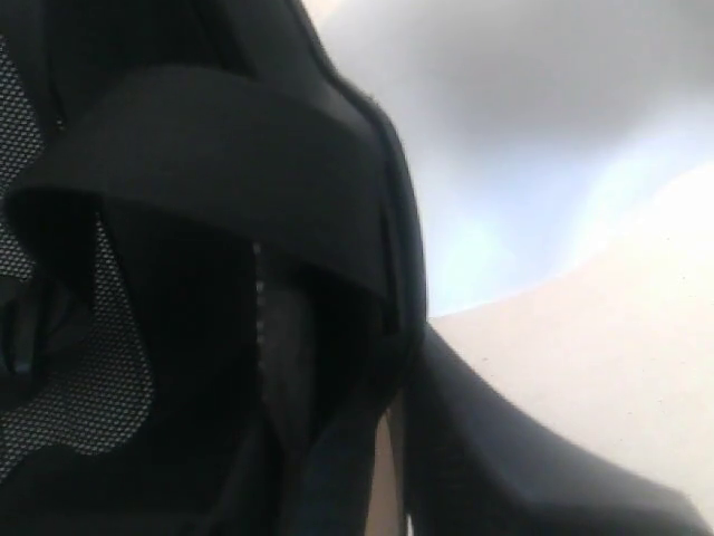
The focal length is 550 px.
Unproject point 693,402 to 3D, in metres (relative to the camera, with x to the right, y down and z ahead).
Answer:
(0.168, 0.079, 0.275)

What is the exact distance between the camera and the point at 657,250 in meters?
0.288

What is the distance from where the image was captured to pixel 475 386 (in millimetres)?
89

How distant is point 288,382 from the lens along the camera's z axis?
0.105 m

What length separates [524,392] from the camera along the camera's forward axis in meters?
0.258

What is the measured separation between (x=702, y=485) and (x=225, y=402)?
27.7cm

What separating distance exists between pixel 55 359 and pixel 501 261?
0.187 meters

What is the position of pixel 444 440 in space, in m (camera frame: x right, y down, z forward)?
(0.013, 0.029, 0.082)

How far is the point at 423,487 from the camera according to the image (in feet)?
0.325

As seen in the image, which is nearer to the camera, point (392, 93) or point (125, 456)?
point (125, 456)

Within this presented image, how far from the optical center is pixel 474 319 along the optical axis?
25.9cm

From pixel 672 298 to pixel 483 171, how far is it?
12.6 cm

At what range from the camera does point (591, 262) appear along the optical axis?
0.278 metres

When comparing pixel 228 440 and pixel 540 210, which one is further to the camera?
pixel 540 210

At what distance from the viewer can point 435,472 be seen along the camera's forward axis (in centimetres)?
8.8

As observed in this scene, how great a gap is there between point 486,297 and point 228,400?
0.195 metres

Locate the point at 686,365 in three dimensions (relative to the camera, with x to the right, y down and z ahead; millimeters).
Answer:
(167, 62, 279)

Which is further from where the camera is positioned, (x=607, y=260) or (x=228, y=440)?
(x=607, y=260)

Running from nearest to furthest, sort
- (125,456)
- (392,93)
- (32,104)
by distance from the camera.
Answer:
(125,456), (32,104), (392,93)

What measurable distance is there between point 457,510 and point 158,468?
0.038 meters

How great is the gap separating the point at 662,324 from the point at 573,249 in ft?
0.207

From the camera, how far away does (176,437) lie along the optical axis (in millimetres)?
71

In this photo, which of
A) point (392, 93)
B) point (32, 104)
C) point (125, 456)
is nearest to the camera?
point (125, 456)
